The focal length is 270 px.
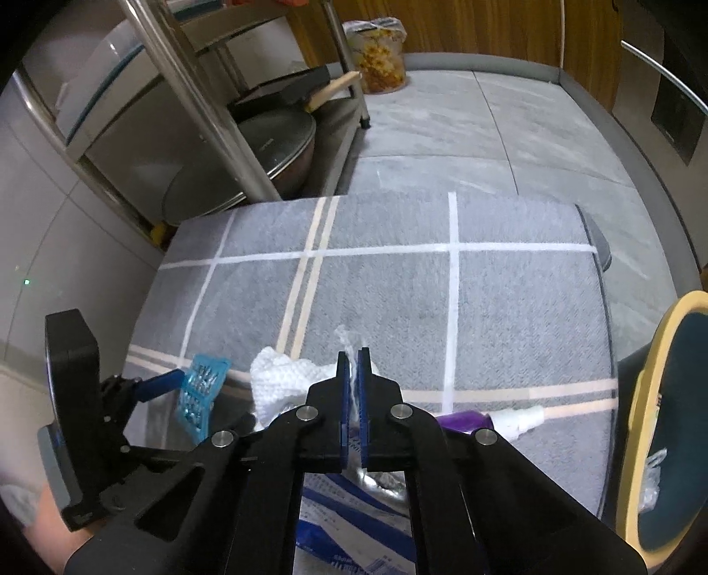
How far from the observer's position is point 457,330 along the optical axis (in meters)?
0.18

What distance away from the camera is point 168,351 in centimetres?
24.0

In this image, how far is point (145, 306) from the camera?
0.28 m

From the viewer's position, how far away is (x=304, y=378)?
0.514 ft

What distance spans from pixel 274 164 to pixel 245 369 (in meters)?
0.28

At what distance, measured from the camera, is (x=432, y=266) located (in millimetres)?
211

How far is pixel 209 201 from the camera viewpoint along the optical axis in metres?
0.35

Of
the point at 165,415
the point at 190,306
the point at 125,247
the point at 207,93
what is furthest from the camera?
the point at 125,247

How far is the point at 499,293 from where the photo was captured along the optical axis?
0.18 meters

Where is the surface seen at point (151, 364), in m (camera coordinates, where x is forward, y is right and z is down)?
(0.239, -0.232, 0.082)

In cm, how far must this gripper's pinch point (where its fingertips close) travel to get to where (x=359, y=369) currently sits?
2.5

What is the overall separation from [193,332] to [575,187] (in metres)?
0.80

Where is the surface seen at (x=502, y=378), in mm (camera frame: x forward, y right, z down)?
(159, 100, 59)

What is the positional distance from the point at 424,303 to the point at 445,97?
94.2 centimetres

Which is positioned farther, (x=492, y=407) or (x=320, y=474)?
(x=492, y=407)

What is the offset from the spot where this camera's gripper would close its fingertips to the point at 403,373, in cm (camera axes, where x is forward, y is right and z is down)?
(5.1, 3.3, 1.9)

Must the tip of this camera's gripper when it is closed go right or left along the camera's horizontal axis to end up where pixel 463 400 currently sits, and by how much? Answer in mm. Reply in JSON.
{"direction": "right", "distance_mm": 71}

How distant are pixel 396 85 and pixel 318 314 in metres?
1.04

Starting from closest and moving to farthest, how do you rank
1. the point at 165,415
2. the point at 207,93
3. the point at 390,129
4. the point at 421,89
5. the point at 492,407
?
the point at 492,407, the point at 207,93, the point at 165,415, the point at 390,129, the point at 421,89

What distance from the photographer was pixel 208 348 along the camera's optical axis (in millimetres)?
230

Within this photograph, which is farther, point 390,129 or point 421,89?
point 421,89

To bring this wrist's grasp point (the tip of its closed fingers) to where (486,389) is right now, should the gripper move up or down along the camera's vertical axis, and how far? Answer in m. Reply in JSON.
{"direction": "down", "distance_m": 0.029}

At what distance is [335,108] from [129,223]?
59.4cm

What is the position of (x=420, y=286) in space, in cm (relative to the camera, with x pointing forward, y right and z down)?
(20.6, 5.1, -0.4)

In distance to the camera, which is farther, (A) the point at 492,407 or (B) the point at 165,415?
(B) the point at 165,415

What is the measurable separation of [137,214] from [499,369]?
2.071 feet

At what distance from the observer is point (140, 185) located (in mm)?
443
